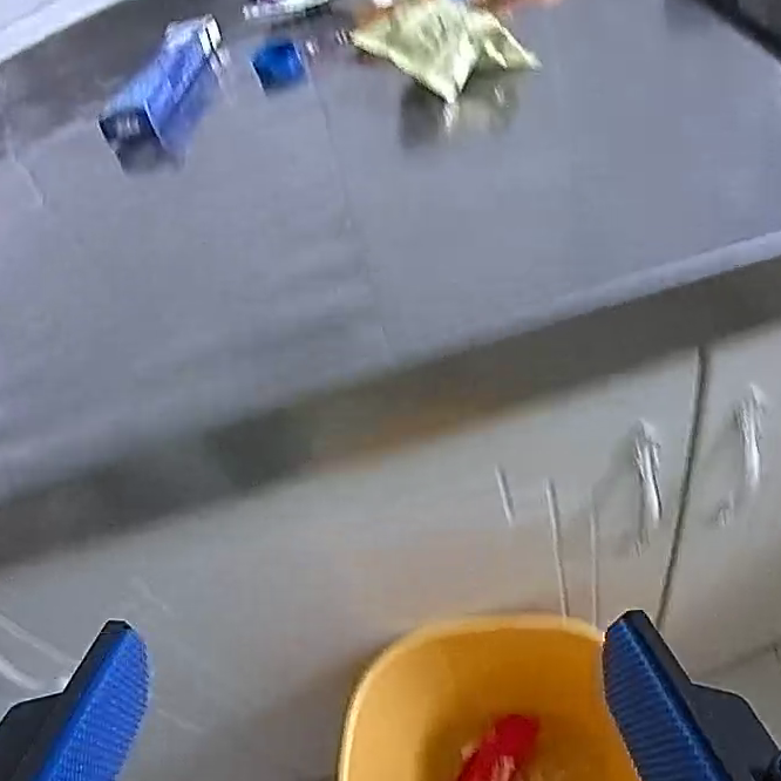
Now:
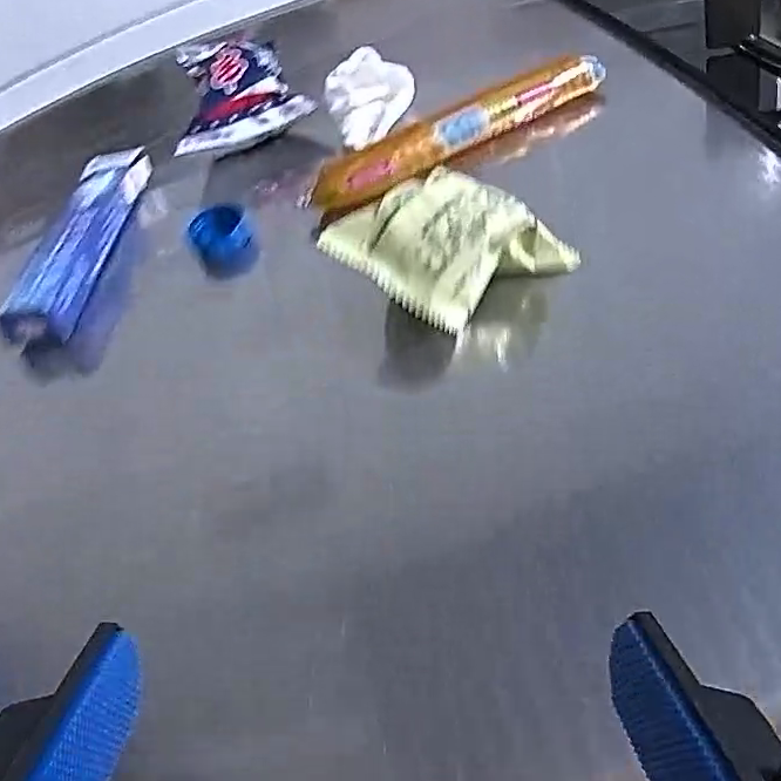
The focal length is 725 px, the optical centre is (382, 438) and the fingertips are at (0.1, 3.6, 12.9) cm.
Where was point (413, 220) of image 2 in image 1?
[416, 22]
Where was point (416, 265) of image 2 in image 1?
[418, 51]
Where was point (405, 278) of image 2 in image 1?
[410, 58]
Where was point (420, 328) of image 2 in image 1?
[421, 98]
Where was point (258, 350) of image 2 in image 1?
[305, 125]
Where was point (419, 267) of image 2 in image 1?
[420, 52]
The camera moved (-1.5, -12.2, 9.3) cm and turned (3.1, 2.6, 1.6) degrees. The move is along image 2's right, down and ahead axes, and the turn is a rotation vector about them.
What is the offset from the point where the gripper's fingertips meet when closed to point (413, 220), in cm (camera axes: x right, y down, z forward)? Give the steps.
Same point in image 1: (416, 22)
Lens distortion: too large to triangulate
Estimated depth ≈ 26.0 cm
Right of the camera ≈ 1.2 cm
Down from the camera ≈ -8.1 cm
Offset = (right, down, depth) − fingertips = (1.2, -8.1, 26.0) − (0.1, 3.6, 12.9) = (1.1, -11.7, 13.1) cm
Would closing now pinch that exact spot? no
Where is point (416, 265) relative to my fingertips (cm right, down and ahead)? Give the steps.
Same point in image 1: (418, 51)
Lens distortion: too large to triangulate
Estimated depth ≈ 26.0 cm
Right of the camera = (x − centre x) × depth / focal length = (416 − 382) × 26.0 / 725 = 1.2 cm
Down from the camera = (y − centre y) × depth / focal length = (265 − 438) × 26.0 / 725 = -6.2 cm
Offset = (right, down, depth) − fingertips = (1.2, -6.2, 26.0) − (0.1, 3.6, 12.9) = (1.1, -9.8, 13.1) cm
Would closing now pinch that exact spot? no
